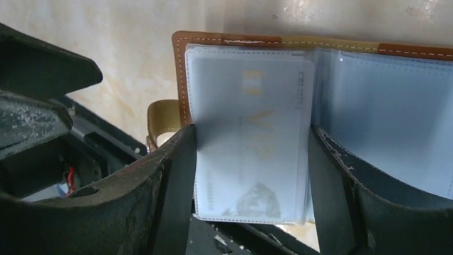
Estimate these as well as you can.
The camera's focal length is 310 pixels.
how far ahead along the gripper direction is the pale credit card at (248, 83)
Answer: About 1 centimeter along the axis.
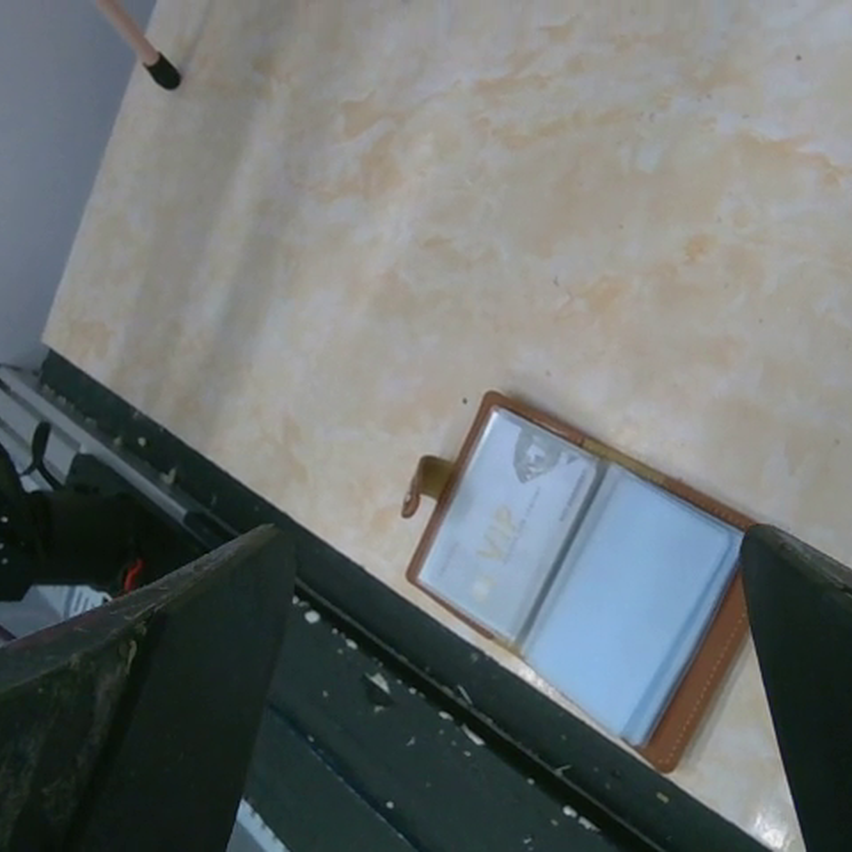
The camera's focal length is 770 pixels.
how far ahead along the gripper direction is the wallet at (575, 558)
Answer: About 9 centimeters along the axis.
